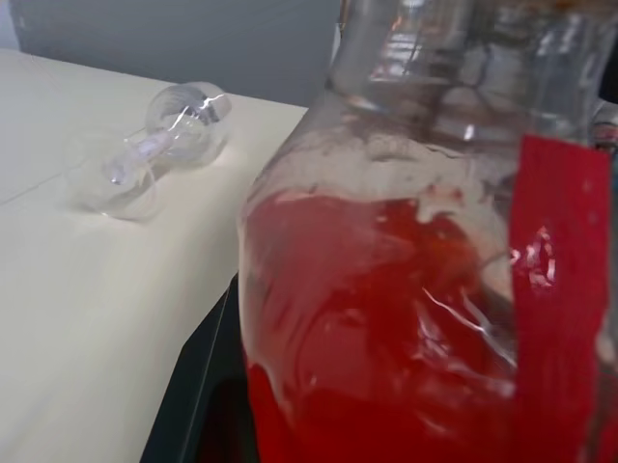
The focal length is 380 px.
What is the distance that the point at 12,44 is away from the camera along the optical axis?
0.631 metres

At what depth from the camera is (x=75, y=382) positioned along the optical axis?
0.166 m

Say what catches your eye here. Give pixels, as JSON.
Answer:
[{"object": "drink", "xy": [386, 318]}, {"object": "wine glass", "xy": [159, 153]}]

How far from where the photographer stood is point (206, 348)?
6.8 cm

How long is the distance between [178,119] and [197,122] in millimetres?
16

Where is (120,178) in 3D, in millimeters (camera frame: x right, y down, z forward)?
(-129, -37, 257)

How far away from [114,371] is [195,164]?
21.8 cm

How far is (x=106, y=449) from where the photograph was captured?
0.147 metres

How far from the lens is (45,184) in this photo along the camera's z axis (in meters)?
0.294

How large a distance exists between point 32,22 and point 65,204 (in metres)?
0.533

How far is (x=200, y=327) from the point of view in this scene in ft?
0.248

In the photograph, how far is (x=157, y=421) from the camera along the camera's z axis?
6.1 cm

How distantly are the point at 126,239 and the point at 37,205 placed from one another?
0.079 metres

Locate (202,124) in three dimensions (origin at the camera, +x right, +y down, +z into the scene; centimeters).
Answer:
(-9.2, -9.4, 32.6)

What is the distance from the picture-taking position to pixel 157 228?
10.65 inches

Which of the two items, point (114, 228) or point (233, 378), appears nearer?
point (233, 378)
